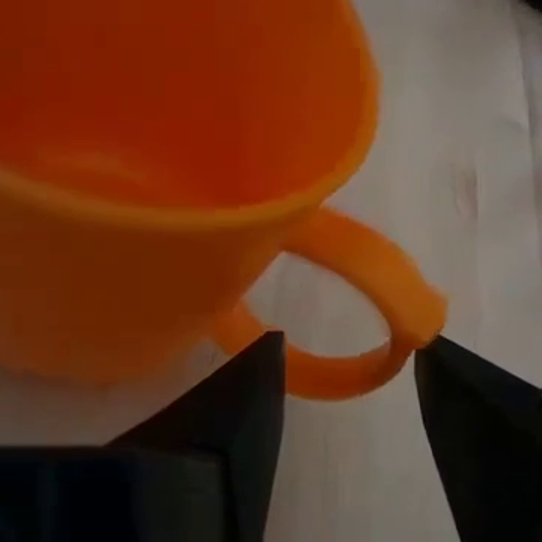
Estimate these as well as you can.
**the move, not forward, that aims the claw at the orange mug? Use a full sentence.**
You point straight at the orange mug after moving 7cm left and 4cm up.

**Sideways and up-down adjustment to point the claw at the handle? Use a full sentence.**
To face the handle head-on, the hand should translate 1cm left and 3cm up.

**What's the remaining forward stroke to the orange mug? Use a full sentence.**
The forward distance from the fingertips along the gripper's pointing direction to the orange mug is 6cm.

